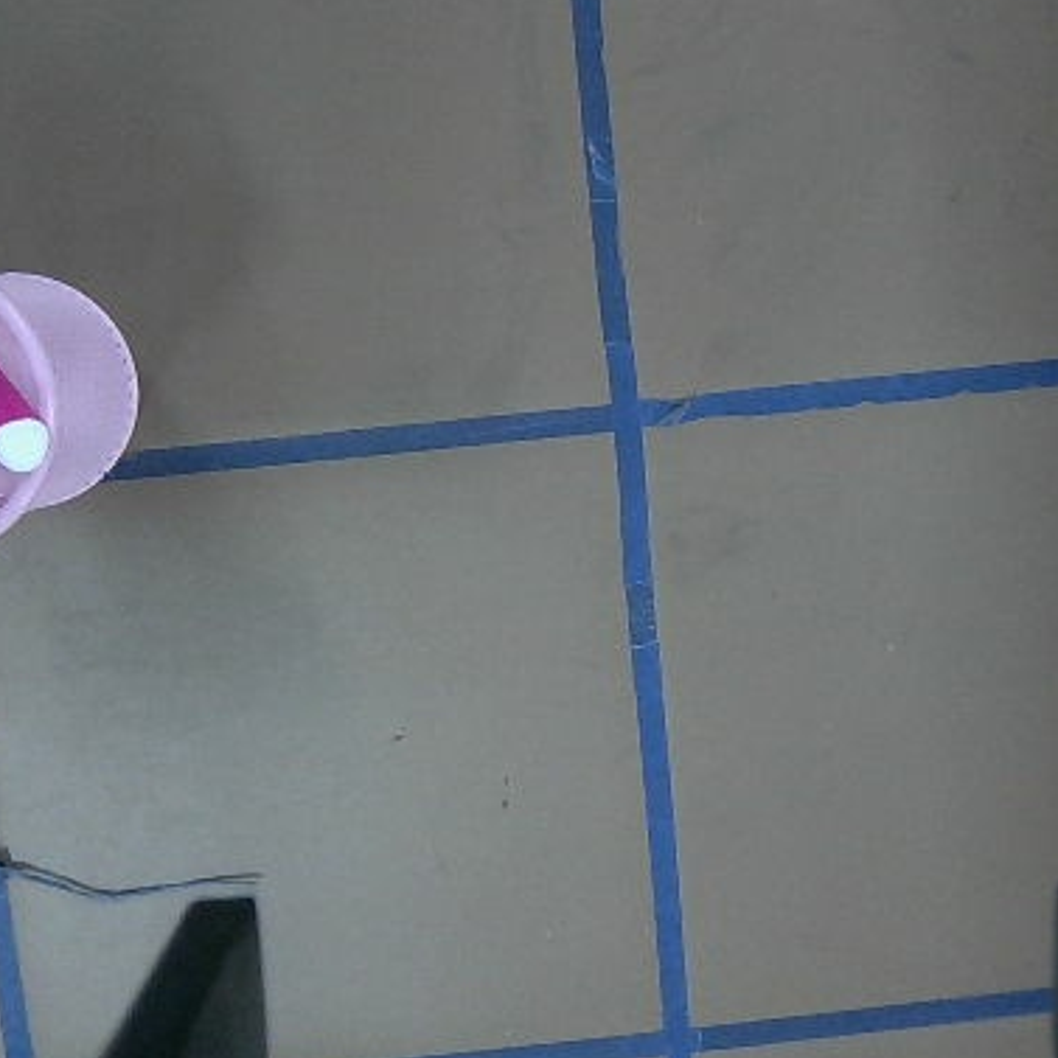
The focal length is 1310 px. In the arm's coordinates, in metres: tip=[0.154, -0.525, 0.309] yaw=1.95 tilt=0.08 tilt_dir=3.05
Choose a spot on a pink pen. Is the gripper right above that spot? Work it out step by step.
Pink pen: pixel (1, 413)
Going straight down, the gripper lands at: (559, 571)
Gap right in the picture ~ -0.158 m
Gap up in the picture ~ 0.063 m
Picture right, in the arm's axes = (cos(yaw), sin(yaw)) = (cos(1.95), sin(1.95)) = (-0.370, 0.929)
Picture up, in the arm's axes = (-sin(yaw), cos(yaw)) = (-0.929, -0.370)
Move = gap right * picture right + gap up * picture up = -0.158 * (-0.370, 0.929) + 0.063 * (-0.929, -0.370) = (0.000, -0.170) m
Target = tip + move = (0.154, -0.525) + (0.000, -0.170) = (0.154, -0.695) m
Distance to move = sqrt(0.000**2 + (-0.170)**2) = 0.170 m
Lined up (within 0.02 m)? 0.170 >= 0.02, so no
